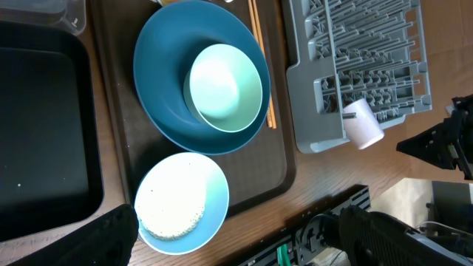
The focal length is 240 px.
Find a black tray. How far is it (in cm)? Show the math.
Pixel: (37, 133)
Edge pixels: (51, 28), (51, 228)
Apparent size = 228 − 28 = 200 px
Real size ≈ 19.3 cm
Depth = focal length × real size / apparent size = 240 × 19.3 / 200 = 23.2 cm
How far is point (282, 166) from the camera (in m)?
0.448
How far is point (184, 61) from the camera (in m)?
0.335
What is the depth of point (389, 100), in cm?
69.5
